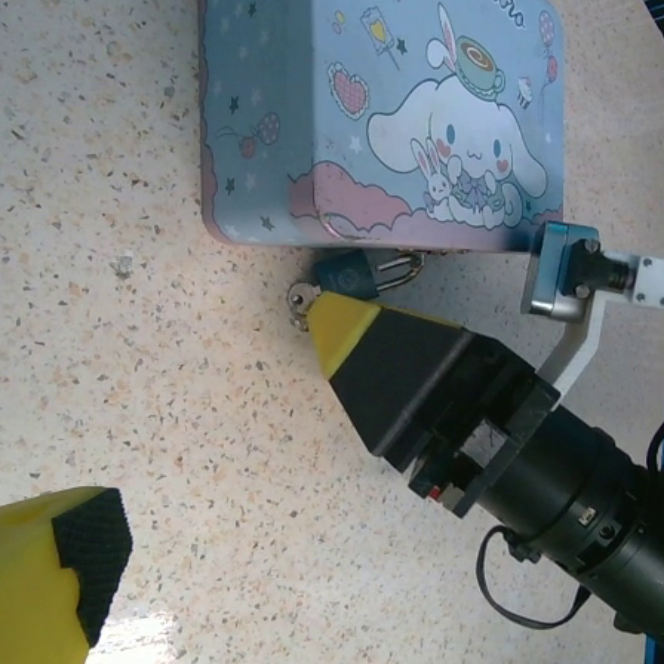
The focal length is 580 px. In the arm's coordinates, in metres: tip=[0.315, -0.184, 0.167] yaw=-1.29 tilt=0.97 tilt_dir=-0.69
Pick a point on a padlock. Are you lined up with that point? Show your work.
Padlock: at (353, 270)
Where the gripper would land, going straight down: (51, 411)
Error right in the picture ≈ 0.120 m
Error up in the picture ≈ 0.054 m
Picture right, in the arm's axes = (cos(yaw), sin(yaw)) = (cos(-1.29), sin(-1.29)) = (0.277, -0.961)
Picture up, in the arm's axes = (-sin(yaw), cos(yaw)) = (0.961, 0.277)
Move = error right × picture right + error up × picture up = 0.120 × (0.277, -0.961) + 0.054 × (0.961, 0.277) = (0.085, -0.100) m
Target = tip + move = (0.315, -0.184) + (0.085, -0.100) = (0.400, -0.284) m
Distance to move = √(0.085² + (-0.100)²) = 0.131 m
Lined up (within 0.02 m)? 0.131 ≥ 0.02, so no
